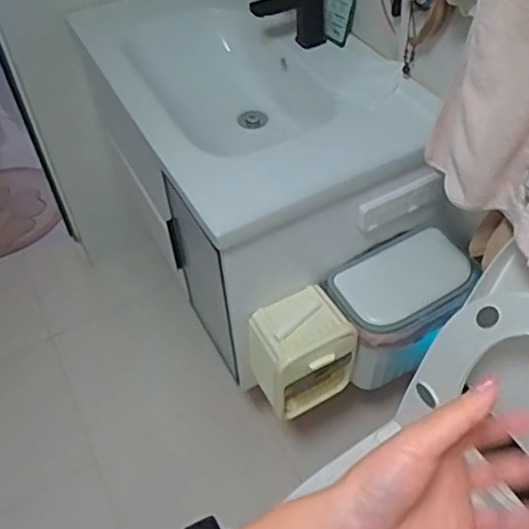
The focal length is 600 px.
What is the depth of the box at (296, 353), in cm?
108.6
